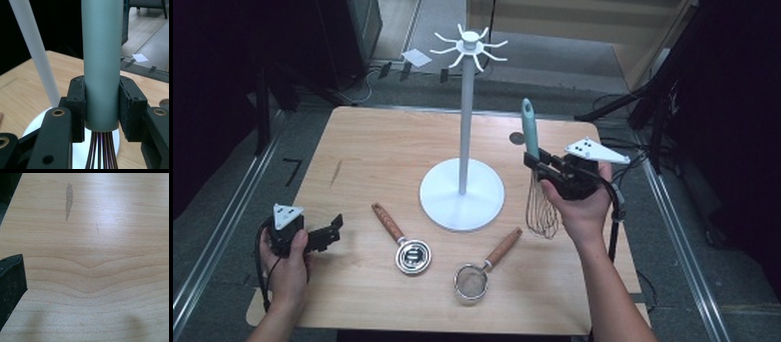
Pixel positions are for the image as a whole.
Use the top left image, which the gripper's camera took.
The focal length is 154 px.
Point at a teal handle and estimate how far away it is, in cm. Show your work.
Location: (101, 63)
Opposite edges: (84, 66), (120, 66)
Size in pixels = 120 − 84 = 36 px
Real size ≈ 2.1 cm
Depth = focal length × real size ÷ size in pixels = 154 × 2.1 ÷ 36 = 9.0 cm
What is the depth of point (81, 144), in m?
0.305
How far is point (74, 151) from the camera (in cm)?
29.5
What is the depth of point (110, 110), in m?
0.092
